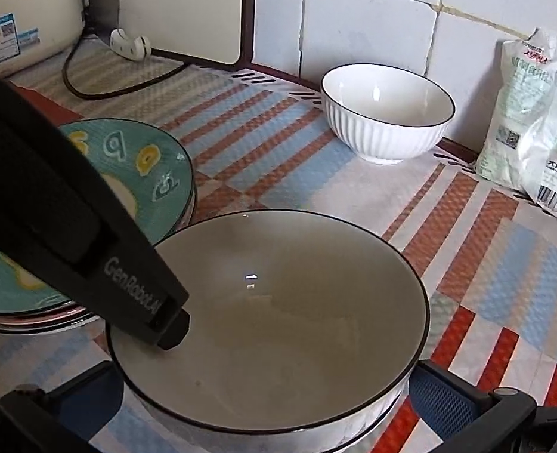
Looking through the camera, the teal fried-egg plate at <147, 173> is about 0.324 metres away.
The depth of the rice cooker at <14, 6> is 0.480 metres.
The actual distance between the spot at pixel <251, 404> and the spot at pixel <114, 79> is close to 0.488 metres.
